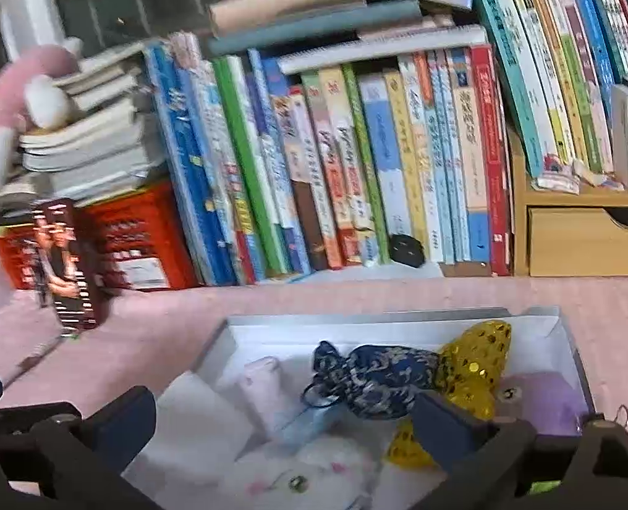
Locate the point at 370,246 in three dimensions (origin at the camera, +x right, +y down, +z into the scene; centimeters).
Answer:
(6.3, -1.0, 51.0)

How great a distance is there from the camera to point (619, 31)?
347 millimetres

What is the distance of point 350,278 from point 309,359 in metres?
0.146

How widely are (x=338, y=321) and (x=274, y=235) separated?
17.1 centimetres

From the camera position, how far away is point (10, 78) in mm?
474

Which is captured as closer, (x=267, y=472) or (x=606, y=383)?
(x=267, y=472)

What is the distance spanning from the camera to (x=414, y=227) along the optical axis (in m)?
0.499

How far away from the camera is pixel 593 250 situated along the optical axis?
0.383 m

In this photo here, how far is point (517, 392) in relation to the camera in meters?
0.262

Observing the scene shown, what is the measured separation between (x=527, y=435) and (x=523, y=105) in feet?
1.303

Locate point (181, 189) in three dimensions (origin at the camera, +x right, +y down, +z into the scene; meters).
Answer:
(-0.147, -0.074, 0.497)

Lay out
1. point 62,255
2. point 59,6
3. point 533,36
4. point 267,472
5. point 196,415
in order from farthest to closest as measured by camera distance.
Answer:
point 59,6
point 62,255
point 533,36
point 196,415
point 267,472

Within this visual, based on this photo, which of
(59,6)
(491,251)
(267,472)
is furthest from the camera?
(59,6)

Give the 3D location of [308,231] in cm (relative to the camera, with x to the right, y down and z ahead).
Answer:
(-0.6, -2.7, 51.8)

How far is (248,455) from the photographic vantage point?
0.255m

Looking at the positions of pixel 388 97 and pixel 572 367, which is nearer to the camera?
pixel 572 367

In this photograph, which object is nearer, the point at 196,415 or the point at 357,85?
the point at 196,415

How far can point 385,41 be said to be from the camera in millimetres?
388

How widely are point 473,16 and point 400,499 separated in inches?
15.90

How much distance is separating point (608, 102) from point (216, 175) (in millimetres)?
421

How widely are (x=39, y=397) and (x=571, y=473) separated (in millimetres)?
485

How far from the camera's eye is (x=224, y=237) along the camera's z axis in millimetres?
516

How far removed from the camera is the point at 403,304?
1.430 feet
